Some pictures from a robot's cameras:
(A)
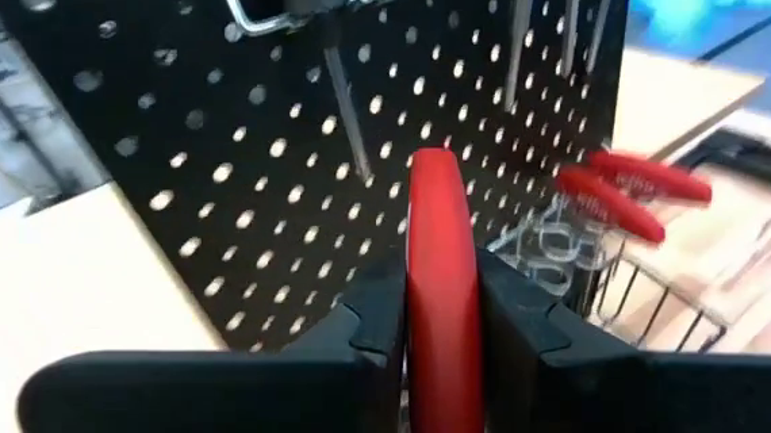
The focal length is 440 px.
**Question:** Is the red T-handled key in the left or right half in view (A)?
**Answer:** Right

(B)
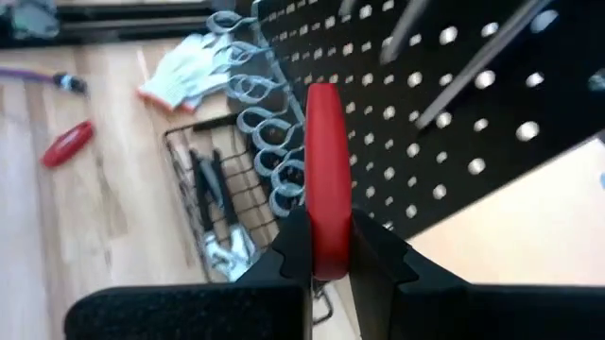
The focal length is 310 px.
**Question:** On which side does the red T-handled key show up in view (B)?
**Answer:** Left

